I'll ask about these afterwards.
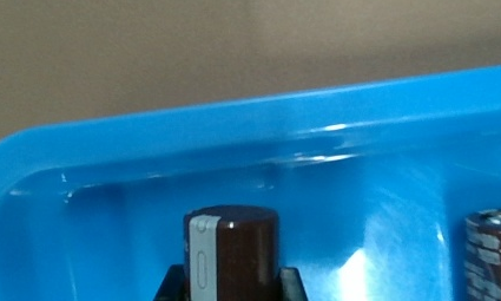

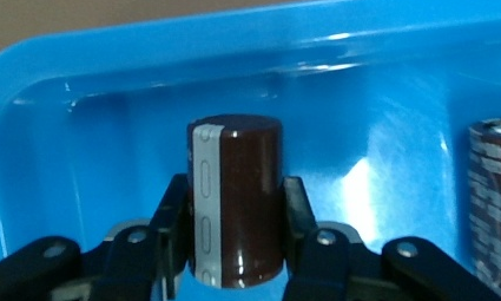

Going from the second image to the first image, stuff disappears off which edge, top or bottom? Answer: bottom
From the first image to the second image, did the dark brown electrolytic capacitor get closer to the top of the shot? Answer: yes
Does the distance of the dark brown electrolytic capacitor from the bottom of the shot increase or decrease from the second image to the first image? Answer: decrease
